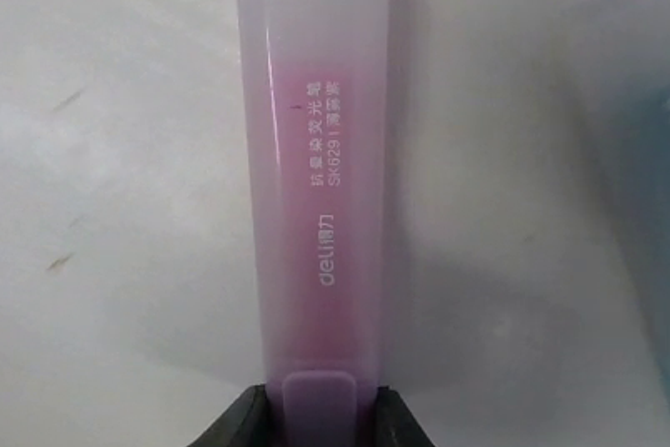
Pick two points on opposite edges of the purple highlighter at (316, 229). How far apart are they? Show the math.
Actual size ≈ 2.3 cm
Edge pixels: (255, 229), (380, 229)
Apparent size = 380 - 255 = 125 px
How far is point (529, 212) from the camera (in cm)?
12.9
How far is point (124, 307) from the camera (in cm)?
14.5
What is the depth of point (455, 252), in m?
0.134
